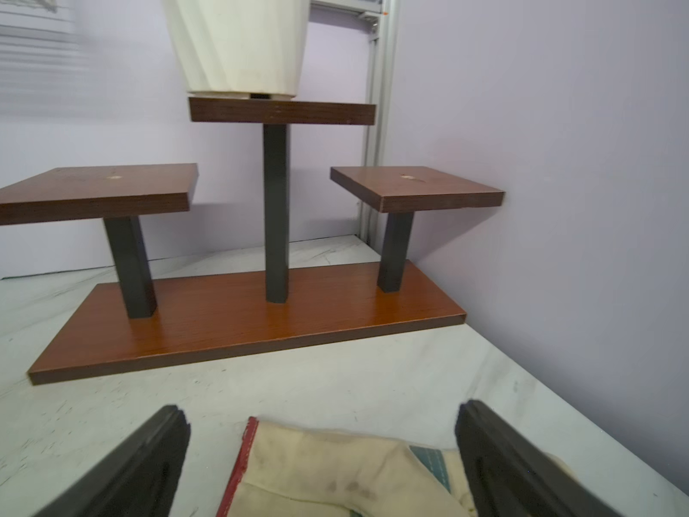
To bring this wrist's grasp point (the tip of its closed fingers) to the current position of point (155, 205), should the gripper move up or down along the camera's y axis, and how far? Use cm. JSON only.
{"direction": "up", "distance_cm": 9.1}

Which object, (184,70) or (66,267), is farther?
(66,267)

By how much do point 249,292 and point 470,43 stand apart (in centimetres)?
40.0

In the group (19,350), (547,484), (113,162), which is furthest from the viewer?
(113,162)

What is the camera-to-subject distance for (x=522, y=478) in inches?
2.83

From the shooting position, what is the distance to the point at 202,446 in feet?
0.729

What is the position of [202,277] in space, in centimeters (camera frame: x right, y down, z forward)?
(-20.9, 2.6, 40.4)

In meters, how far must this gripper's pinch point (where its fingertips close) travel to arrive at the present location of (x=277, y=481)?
0.146

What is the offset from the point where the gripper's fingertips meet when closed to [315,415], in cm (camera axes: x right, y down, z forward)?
(-1.9, 8.1, 16.3)

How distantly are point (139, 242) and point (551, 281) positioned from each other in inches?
17.03

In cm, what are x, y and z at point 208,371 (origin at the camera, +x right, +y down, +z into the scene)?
(-14.1, 10.8, 28.6)

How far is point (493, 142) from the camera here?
352mm

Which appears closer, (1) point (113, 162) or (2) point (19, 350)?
(2) point (19, 350)

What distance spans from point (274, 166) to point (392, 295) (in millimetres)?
226

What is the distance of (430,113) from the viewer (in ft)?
1.412

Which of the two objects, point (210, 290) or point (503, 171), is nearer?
point (503, 171)

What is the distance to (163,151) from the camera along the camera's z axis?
1.373 ft

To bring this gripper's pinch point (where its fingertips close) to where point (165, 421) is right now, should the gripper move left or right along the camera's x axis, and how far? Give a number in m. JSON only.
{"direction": "left", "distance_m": 0.046}

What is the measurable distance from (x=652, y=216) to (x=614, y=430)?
0.179m

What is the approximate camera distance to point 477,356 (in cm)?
35.1

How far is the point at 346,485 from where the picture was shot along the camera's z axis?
0.200 metres

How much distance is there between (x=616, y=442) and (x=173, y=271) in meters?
0.551

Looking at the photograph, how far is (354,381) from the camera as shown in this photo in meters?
0.298

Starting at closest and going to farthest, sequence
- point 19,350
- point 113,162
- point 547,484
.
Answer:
point 547,484
point 19,350
point 113,162

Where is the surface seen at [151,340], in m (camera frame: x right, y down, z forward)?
(-0.207, 0.082, 0.293)

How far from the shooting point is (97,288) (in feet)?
1.179

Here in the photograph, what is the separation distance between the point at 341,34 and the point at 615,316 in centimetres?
49.7
